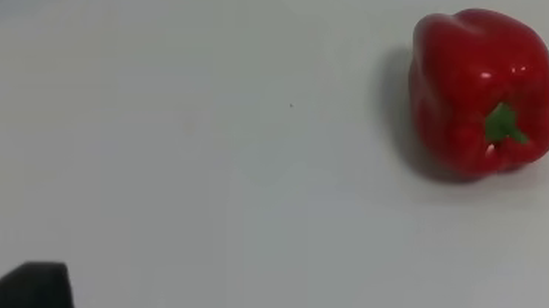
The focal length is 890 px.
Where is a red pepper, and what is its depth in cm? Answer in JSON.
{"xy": [483, 85], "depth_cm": 41.9}
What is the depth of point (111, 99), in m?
0.481
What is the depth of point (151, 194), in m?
0.444
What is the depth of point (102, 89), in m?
0.486
